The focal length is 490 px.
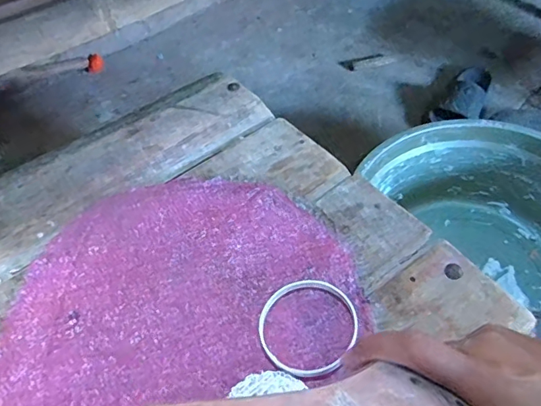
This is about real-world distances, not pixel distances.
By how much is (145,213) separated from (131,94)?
29.61 inches

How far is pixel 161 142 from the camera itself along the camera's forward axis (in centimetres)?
61.6

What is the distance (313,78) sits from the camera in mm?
1187

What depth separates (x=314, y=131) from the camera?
3.554 feet

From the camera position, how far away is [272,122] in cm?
62.5

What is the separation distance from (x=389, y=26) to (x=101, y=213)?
1058 millimetres

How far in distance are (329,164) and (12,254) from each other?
0.35 meters

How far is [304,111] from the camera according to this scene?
3.666 ft

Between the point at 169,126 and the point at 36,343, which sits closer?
the point at 36,343

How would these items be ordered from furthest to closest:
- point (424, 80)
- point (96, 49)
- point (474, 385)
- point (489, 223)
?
point (96, 49) → point (424, 80) → point (489, 223) → point (474, 385)

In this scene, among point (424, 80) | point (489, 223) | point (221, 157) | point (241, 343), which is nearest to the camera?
point (241, 343)

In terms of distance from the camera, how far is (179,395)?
16.75 inches

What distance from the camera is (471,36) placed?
3.968 feet

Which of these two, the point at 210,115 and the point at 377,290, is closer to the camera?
the point at 377,290

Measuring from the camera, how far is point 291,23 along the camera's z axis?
135.5 cm

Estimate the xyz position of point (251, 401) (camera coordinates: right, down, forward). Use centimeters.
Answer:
(-0.6, 7.3, 18.5)

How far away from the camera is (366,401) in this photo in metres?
0.21

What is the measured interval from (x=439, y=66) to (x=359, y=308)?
89.0 centimetres

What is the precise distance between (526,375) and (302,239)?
306 mm

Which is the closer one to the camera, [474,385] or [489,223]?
[474,385]

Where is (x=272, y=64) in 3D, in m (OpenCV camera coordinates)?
(0.009, -0.354, 1.244)

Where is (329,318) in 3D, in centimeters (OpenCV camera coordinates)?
(5.7, 10.8, 45.7)

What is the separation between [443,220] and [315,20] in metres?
0.74
